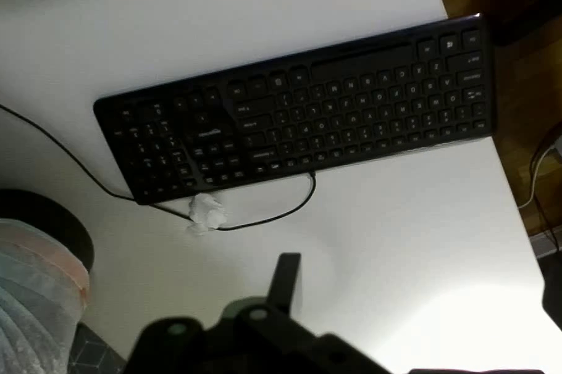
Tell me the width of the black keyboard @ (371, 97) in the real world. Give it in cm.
About 13.3 cm.
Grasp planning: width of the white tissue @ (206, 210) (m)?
About 0.042 m.
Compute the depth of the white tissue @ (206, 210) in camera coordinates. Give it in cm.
About 56.9 cm.
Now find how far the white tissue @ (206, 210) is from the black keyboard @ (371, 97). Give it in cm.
About 24.5 cm.
